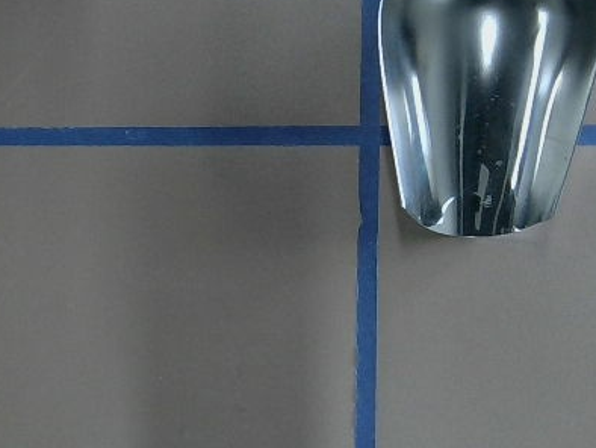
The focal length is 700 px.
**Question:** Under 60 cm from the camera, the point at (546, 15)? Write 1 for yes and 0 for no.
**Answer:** 1

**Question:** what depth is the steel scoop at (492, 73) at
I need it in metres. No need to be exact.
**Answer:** 0.31 m.

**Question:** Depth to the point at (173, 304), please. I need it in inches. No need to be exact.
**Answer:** 14 in.

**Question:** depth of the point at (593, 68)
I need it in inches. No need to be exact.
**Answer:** 12 in.

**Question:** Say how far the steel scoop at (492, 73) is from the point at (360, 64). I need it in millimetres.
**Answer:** 68 mm.

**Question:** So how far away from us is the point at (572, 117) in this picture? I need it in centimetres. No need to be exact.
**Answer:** 31 cm.

